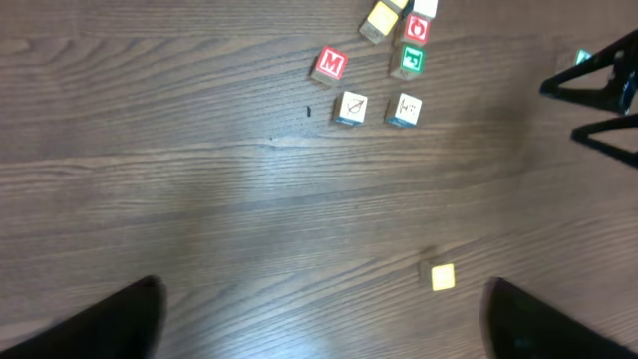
Input: Is advancing the gripper 14 centimetres enough to take its fingertips past the cube at [404, 108]? True or false?
Output: False
Input: If a person nudged the cube at [404, 108] into line with the gripper, toward which side of the image would they nudge it?
Output: Left
Input: As pictured, are the gripper fingers to the left or the right of the block at [353, 101]?
Output: Left
Input: fingertips short of the block at [353, 101] after moving the gripper 70 centimetres forward? True or false?
Output: False
